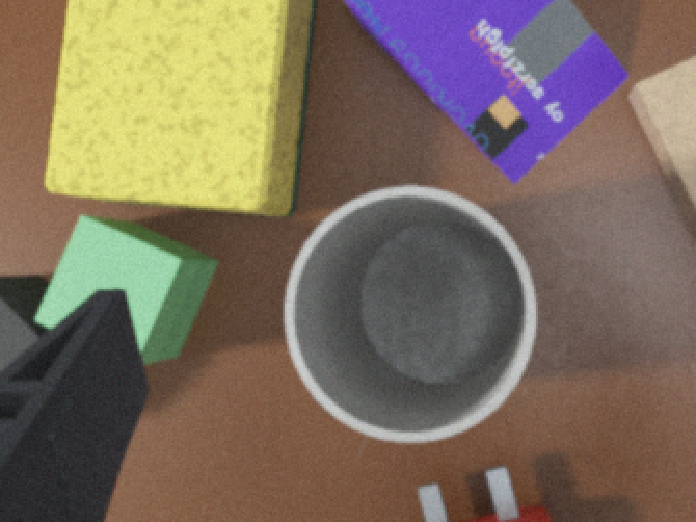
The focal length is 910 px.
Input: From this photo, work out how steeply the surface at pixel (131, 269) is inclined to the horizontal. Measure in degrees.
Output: 0°
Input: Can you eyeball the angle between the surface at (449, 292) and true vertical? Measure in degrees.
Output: 90°
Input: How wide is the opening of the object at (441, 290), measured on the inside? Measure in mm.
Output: 55 millimeters
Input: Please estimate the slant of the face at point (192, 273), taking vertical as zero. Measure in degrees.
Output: 0°
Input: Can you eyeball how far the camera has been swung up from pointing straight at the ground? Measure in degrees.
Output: 11°
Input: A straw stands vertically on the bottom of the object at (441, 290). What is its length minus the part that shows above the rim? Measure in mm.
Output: 83 millimeters
